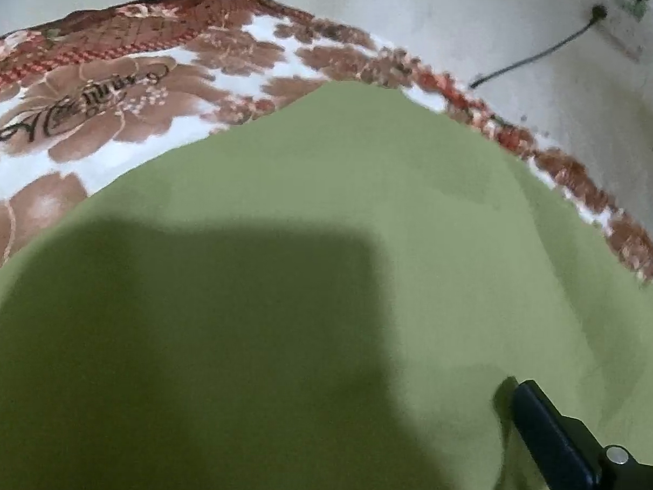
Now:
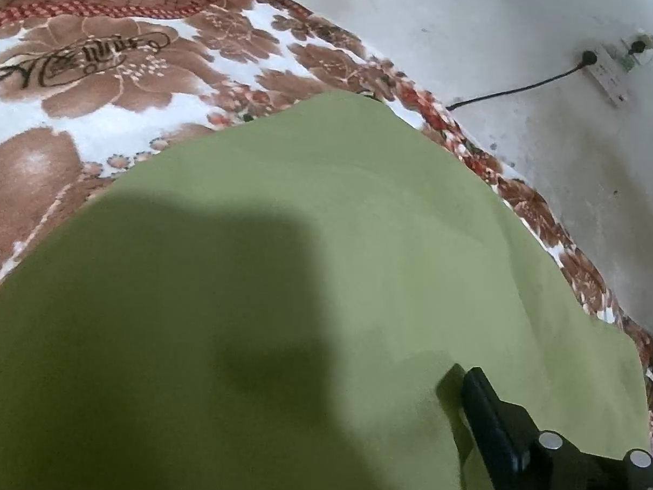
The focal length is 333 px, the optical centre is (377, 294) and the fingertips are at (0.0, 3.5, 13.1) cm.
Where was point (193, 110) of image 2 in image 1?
[194, 130]
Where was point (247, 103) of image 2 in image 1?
[250, 114]
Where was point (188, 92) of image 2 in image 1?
[190, 114]
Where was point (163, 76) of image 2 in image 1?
[164, 104]
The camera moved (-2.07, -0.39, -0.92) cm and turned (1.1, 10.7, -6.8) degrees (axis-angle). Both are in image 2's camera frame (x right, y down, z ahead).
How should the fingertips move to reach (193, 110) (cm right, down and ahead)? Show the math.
In image 1: (194, 130)
Lens distortion: too large to triangulate
Depth ≈ 16.2 cm
Right of the camera ≈ -11.5 cm
Down from the camera ≈ -11.6 cm
From the fingertips = (right, down, depth) - fingertips = (-11.5, -11.6, 16.2) - (0.0, 3.5, 13.1) = (-11.5, -15.1, 3.1) cm
Is that point where the fingertips would close? no
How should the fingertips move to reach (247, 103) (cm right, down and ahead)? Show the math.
In image 1: (250, 114)
Lens distortion: too large to triangulate
Depth ≈ 21.1 cm
Right of the camera ≈ -10.0 cm
Down from the camera ≈ -14.7 cm
From the fingertips = (right, down, depth) - fingertips = (-10.0, -14.7, 21.1) - (0.0, 3.5, 13.1) = (-10.0, -18.2, 8.0) cm
Is that point where the fingertips would close? no
